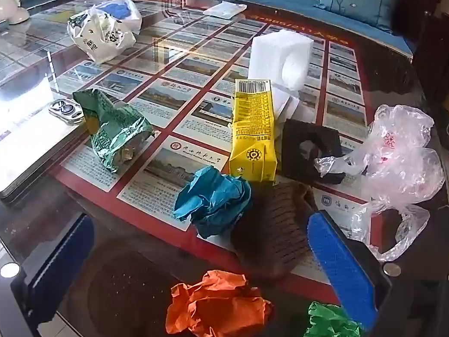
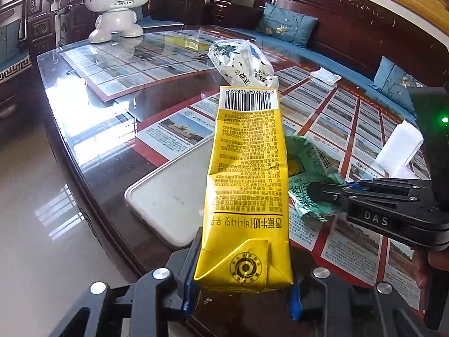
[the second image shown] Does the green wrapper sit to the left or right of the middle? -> right
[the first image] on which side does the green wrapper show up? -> left
